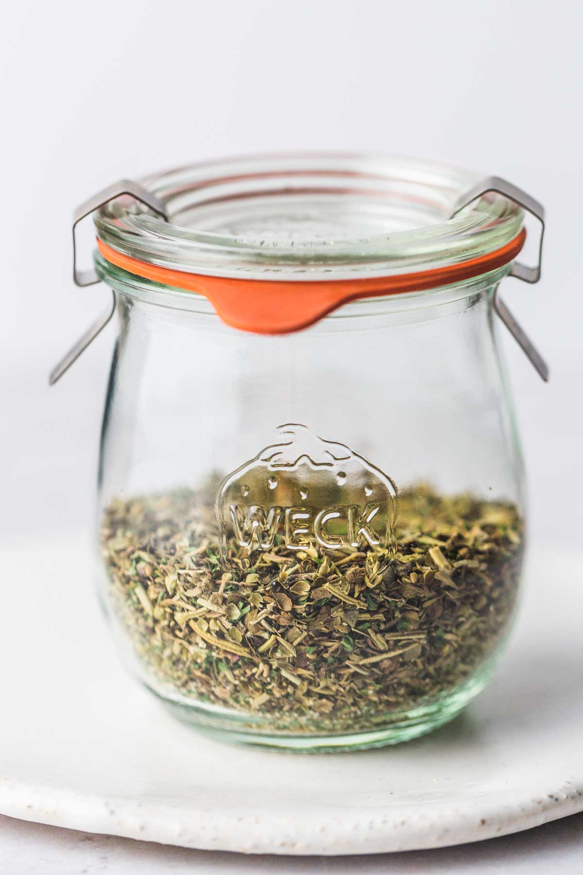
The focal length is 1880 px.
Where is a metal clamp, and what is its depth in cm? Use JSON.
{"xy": [517, 265], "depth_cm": 31.5}
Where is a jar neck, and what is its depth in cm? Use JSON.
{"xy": [333, 321], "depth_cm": 29.0}
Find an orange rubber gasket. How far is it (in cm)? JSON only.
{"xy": [303, 295], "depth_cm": 28.0}
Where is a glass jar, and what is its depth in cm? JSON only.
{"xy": [309, 448], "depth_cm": 29.4}
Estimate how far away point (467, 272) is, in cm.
29.0
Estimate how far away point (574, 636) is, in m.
0.356
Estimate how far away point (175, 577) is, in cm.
29.9
